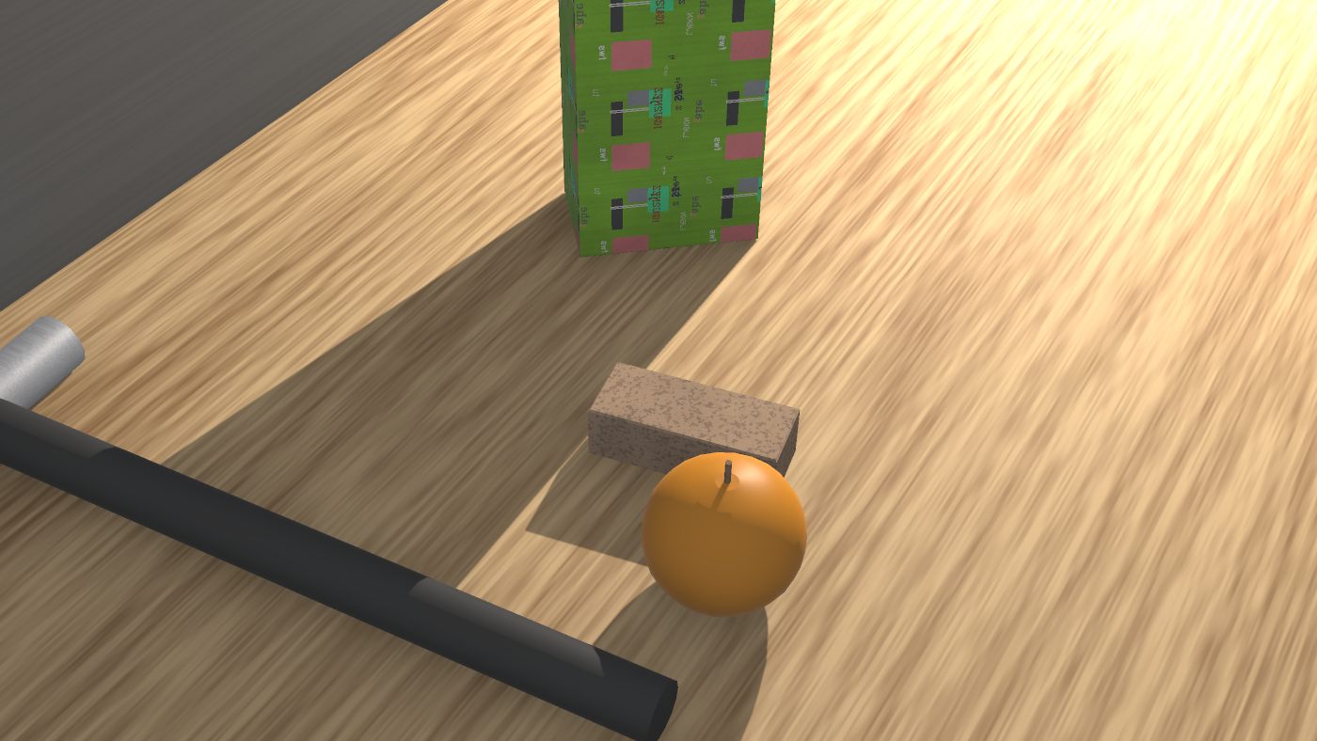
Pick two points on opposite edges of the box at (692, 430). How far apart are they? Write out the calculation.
True size ≈ 8.6 cm
Endpoints: (592, 404), (792, 457)
Size in the image = sqrt((792 - 592)^2 + (457 - 404)^2) = 207 px
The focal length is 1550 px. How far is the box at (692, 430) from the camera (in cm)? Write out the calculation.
Depth = focal length * true size / size in the image = 1550 * 8.6 / 207 = 64.4 cm
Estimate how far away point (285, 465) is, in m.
0.66
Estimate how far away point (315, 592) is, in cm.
58.6
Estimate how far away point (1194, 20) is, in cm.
94.0
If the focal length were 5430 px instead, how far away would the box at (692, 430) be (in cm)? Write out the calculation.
Depth = focal length * true size / size in the image = 5430 * 8.6 / 207 = 225.6 cm
